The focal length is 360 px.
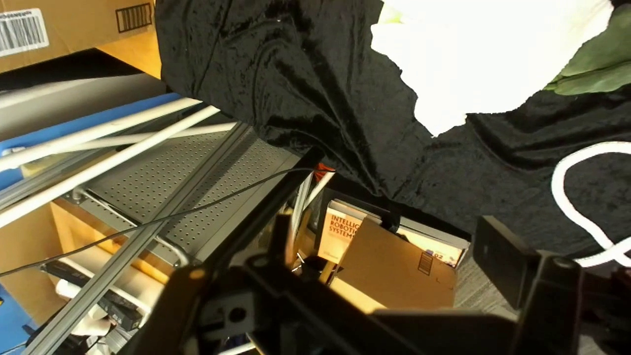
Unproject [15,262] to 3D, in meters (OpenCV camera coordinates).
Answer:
(-1.061, 0.291, 1.272)

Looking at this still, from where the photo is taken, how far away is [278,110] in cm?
66.3

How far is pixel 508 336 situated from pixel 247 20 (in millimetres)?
609

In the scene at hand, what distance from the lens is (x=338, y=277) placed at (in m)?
0.960

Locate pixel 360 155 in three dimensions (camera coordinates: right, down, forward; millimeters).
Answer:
(73, -41, 618)

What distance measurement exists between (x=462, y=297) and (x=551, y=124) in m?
1.659

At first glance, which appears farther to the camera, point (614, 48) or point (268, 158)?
point (268, 158)

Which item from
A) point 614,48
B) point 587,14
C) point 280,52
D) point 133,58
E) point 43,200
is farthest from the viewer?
point 43,200

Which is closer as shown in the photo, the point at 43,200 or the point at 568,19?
the point at 568,19

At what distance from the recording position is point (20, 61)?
0.492m

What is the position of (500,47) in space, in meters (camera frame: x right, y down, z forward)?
(0.195, -0.141, 0.385)

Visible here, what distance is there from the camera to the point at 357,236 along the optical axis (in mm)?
1096

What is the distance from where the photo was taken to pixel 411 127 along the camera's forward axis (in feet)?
1.868

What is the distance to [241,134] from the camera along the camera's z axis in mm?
1369

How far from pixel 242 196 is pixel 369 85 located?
906 mm

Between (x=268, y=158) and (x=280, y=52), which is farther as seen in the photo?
(x=268, y=158)

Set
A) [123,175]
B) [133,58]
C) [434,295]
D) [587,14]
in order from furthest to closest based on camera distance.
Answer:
[123,175]
[434,295]
[133,58]
[587,14]

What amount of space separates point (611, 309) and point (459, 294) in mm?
2010

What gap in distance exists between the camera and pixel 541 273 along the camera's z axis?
109mm

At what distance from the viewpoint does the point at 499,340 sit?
85 millimetres

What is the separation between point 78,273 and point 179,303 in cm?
117.3

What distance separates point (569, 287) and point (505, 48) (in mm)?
356

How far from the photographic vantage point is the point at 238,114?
707 mm
